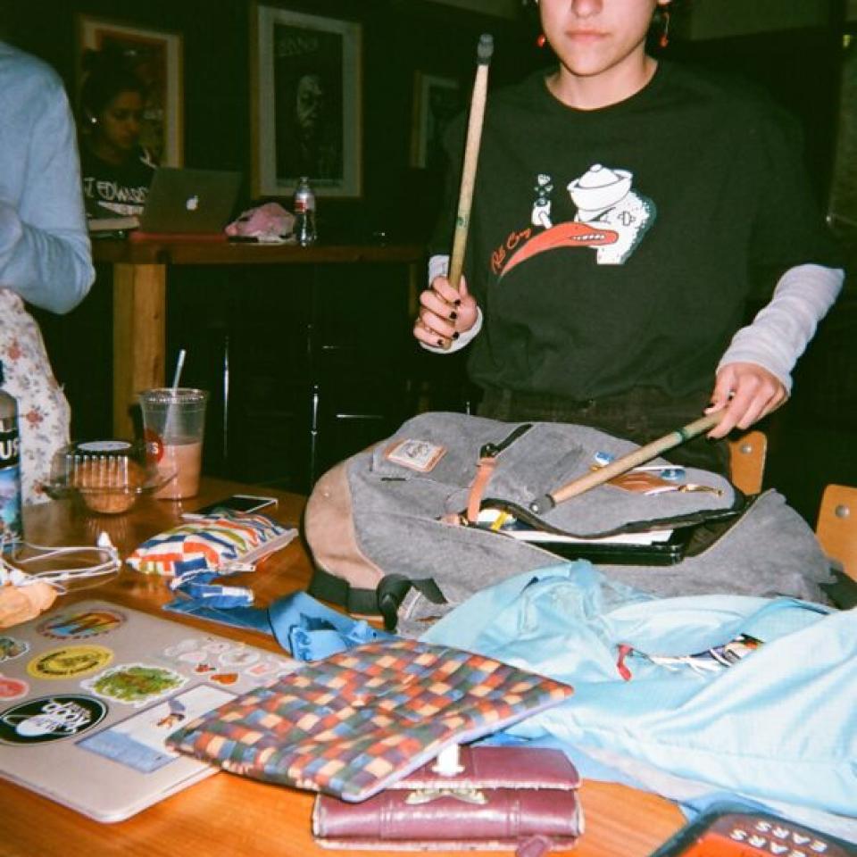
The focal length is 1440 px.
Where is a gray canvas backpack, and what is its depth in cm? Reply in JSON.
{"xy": [503, 473], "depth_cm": 153.0}
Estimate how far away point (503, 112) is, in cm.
197.0
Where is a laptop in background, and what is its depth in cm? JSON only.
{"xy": [189, 201], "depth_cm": 377.2}
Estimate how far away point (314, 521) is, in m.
1.566
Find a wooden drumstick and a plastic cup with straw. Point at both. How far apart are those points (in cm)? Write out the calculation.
Wooden drumstick: at (470, 159), depth ~ 155.5 cm
Plastic cup with straw: at (176, 435), depth ~ 192.7 cm
Gap in the image plane ~ 48.5 cm
Depth gap = 192.7 - 155.5 = 37.2 cm
Straight-line distance = sqrt(gap in the image plane**2 + depth gap**2) = sqrt(48.5**2 + 37.2**2) = 61.1 cm
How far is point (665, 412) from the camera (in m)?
1.820
